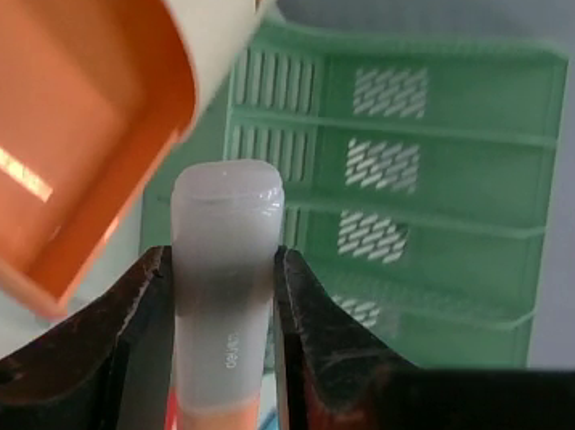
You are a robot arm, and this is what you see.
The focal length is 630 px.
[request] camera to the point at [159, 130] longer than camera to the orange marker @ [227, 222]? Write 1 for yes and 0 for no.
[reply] 1
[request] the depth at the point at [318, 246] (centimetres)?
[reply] About 74.4 centimetres from the camera.
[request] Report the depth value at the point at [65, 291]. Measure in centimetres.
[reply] About 25.9 centimetres from the camera.
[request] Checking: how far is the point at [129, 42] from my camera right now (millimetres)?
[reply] It's roughly 286 millimetres from the lens.
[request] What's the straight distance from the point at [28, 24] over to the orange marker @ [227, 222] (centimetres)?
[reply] Just about 17.0 centimetres.
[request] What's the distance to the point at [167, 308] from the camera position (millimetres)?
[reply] The point at [167, 308] sits about 126 millimetres away.
